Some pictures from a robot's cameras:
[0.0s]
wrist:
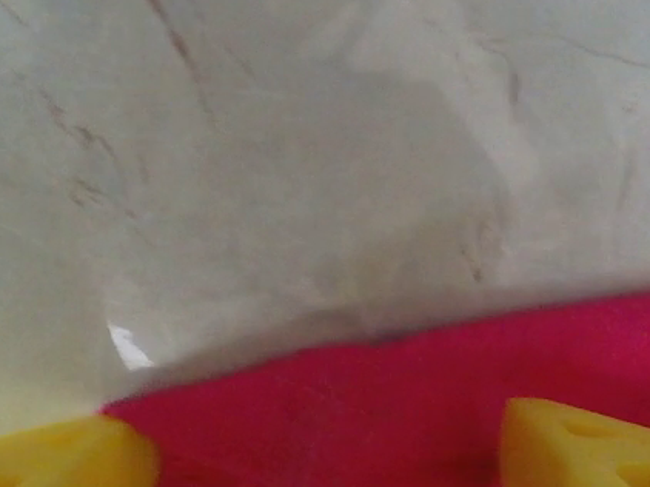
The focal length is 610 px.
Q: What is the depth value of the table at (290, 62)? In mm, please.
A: 67 millimetres
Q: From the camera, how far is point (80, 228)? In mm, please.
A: 72 millimetres
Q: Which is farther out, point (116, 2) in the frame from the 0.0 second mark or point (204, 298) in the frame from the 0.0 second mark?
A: point (204, 298) in the frame from the 0.0 second mark
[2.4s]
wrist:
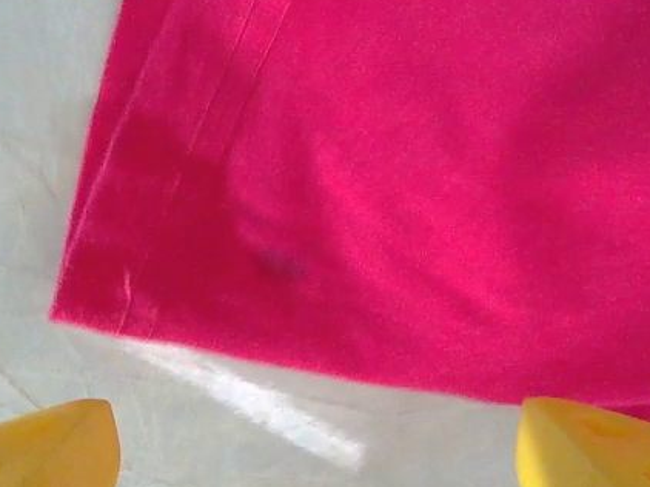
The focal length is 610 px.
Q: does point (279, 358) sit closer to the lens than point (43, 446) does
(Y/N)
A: N
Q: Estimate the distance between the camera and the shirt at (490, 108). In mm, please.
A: 140 millimetres
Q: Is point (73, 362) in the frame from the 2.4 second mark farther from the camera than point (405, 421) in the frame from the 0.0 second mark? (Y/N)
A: Y
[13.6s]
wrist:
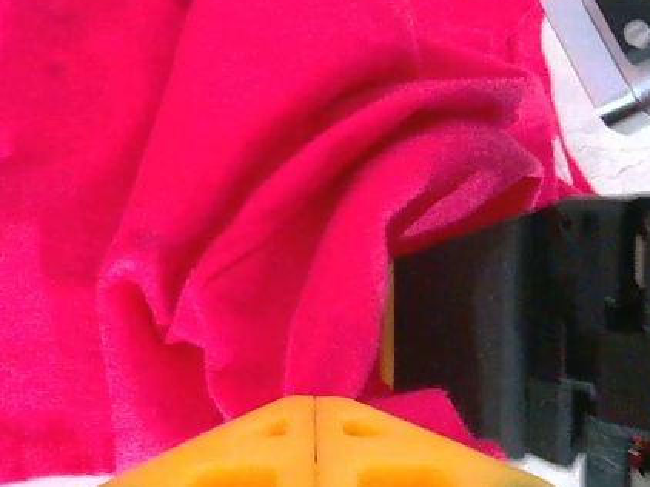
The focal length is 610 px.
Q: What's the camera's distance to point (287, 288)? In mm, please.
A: 177 millimetres
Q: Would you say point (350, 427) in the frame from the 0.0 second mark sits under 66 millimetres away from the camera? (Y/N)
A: N
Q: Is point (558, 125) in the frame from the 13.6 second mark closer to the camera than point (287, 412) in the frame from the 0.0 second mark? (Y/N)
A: N
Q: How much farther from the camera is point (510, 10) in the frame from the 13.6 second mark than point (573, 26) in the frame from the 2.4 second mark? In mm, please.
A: 154 millimetres
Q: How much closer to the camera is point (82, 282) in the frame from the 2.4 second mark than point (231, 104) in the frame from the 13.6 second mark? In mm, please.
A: 39 millimetres
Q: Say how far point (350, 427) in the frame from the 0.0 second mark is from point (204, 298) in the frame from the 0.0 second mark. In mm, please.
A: 28 millimetres
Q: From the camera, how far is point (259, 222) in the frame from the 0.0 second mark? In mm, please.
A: 77 millimetres
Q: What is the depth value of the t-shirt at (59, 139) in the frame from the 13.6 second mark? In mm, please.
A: 179 millimetres
